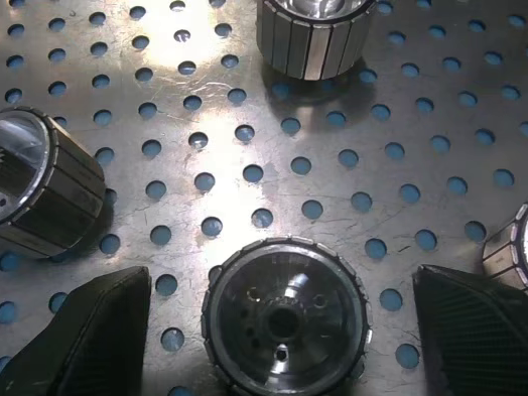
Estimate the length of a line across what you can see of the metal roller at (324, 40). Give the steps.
Real size ≈ 3.3 cm
Endpoints: (257, 40), (365, 40)
Size in the image = 365 - 257 = 108 px
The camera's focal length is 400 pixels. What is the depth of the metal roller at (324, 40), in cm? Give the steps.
Distance = focal length * real size / size in the image = 400 * 3.3 / 108 = 12.2 cm
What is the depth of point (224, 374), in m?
0.088
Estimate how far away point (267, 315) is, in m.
0.090
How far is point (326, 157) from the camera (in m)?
0.124
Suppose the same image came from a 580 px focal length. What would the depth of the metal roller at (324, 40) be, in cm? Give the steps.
Distance = focal length * real size / size in the image = 580 * 3.3 / 108 = 17.7 cm
